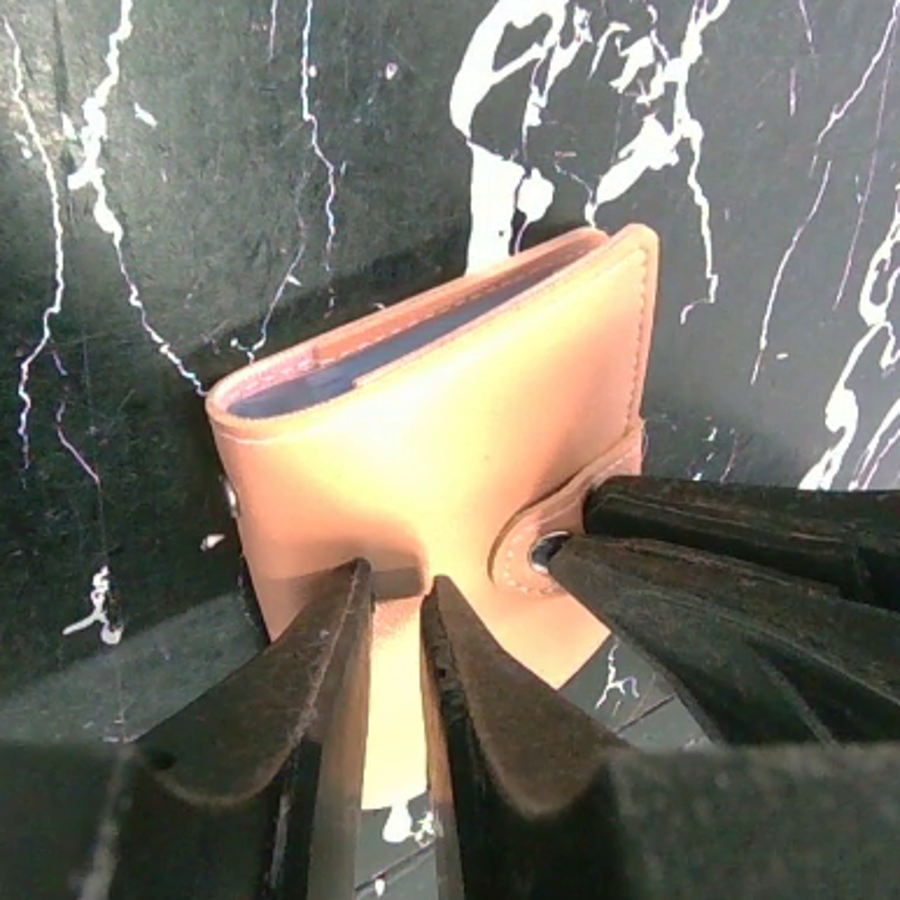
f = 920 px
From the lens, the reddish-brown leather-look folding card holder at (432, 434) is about 13 centimetres away.
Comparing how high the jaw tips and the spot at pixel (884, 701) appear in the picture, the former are higher.
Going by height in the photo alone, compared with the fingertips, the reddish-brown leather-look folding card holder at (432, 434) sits higher.
